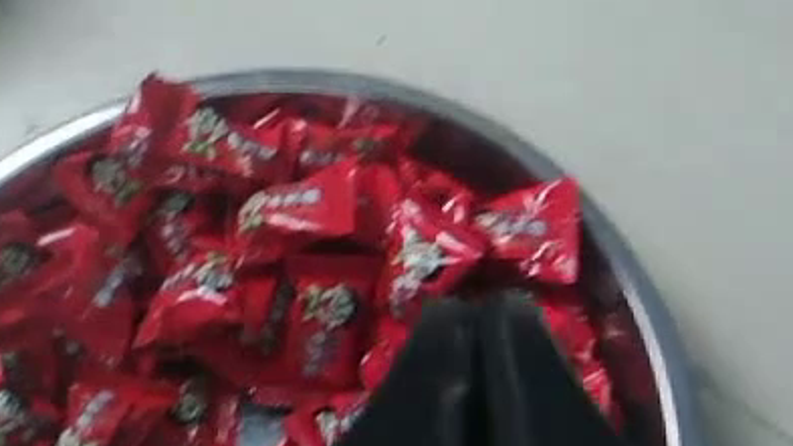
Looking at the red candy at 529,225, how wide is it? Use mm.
About 28 mm

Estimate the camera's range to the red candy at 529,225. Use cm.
About 28.6 cm

